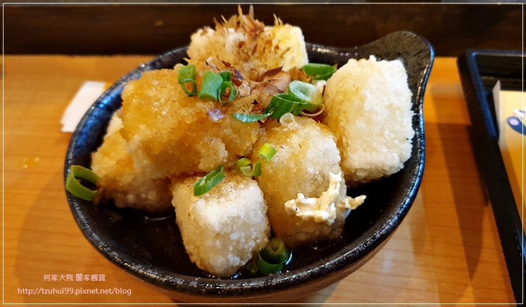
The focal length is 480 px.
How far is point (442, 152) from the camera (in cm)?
22.8
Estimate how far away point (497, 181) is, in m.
0.195
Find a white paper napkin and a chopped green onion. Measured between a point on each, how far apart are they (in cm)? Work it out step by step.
White paper napkin: at (81, 104), depth ≈ 26.6 cm
Chopped green onion: at (284, 105), depth ≈ 17.2 cm
Offset across the image ≈ 10.8 cm
Depth offset = 26.6 - 17.2 = 9.4 cm
Distance = √(offset across the image² + depth offset²) = √(10.8² + 9.4²) = 14.3 cm
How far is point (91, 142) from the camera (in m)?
0.197
